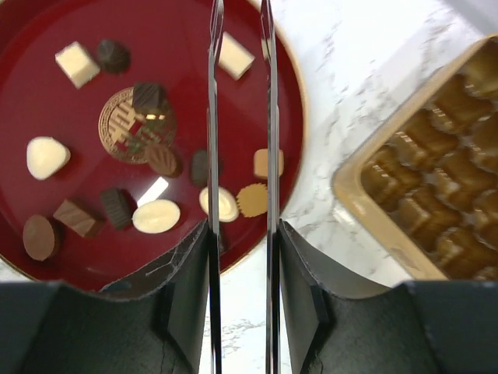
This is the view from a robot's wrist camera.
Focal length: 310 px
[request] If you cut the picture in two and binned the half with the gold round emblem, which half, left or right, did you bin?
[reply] left
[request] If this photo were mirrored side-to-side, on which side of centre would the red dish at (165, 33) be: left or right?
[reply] right
